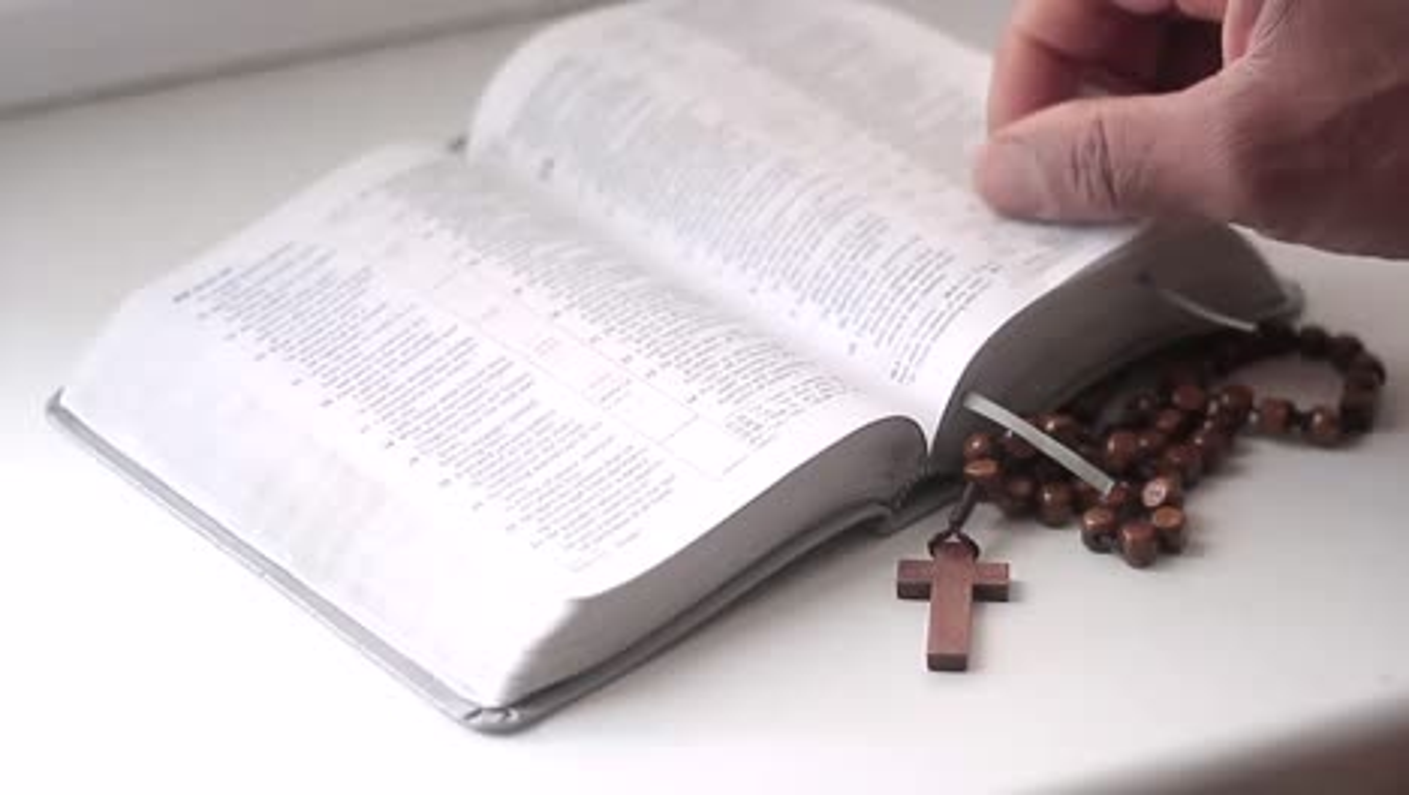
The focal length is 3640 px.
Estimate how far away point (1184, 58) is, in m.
0.873
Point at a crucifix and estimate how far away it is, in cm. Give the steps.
Position in the image: (952, 588)
Opposite edges: (943, 670), (970, 489)
Size in the image = √((970 - 943)² + (670 - 489)²) = 183 px
Actual size ≈ 3.8 cm
Depth = focal length × actual size / size in the image = 3640 × 3.8 / 183 = 75.6 cm
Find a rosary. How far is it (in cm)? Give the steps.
Position in the image: (1127, 459)
Opposite edges: (898, 585), (1356, 338)
Size in the image = √((1356 - 898)² + (585 - 338)²) = 520 px
Actual size ≈ 11.2 cm
Depth = focal length × actual size / size in the image = 3640 × 11.2 / 520 = 78.4 cm
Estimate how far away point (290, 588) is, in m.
0.762
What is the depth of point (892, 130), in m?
0.864
